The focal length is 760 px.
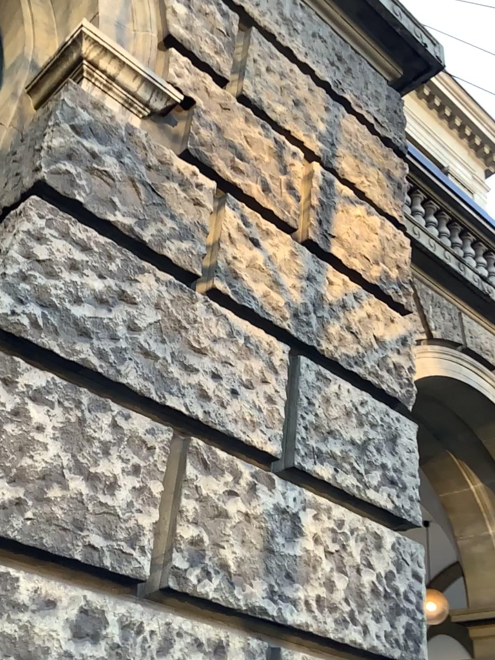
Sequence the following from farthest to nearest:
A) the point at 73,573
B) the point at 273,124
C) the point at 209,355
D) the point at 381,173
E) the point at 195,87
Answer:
the point at 381,173 > the point at 273,124 > the point at 195,87 > the point at 209,355 > the point at 73,573

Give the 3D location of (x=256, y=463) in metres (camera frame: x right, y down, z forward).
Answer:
(0.03, 0.43, 2.47)

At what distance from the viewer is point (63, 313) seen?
2133 mm

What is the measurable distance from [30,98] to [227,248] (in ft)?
2.93

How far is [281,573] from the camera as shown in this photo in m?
2.38

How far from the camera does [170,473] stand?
221 centimetres

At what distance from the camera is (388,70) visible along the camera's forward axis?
169 inches

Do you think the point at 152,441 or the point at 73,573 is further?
the point at 152,441

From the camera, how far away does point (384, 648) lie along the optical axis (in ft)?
8.56

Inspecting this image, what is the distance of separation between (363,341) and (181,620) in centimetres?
148

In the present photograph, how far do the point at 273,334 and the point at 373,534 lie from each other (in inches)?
31.7

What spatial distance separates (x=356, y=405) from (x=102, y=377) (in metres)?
1.17

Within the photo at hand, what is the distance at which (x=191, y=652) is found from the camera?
203 cm

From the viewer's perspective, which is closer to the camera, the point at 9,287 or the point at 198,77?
the point at 9,287

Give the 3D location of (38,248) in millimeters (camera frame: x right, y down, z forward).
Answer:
(-599, -232, 2165)

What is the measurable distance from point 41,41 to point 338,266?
4.94 ft

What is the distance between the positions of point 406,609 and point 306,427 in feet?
2.43

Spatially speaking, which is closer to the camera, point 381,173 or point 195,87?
point 195,87

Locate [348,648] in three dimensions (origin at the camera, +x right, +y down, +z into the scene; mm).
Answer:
(330, 1037, 2496)

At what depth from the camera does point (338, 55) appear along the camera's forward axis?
13.0 feet

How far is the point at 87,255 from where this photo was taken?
227 centimetres

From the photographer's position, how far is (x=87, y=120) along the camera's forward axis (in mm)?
2485

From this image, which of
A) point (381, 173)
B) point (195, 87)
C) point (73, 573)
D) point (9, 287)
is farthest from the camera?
point (381, 173)
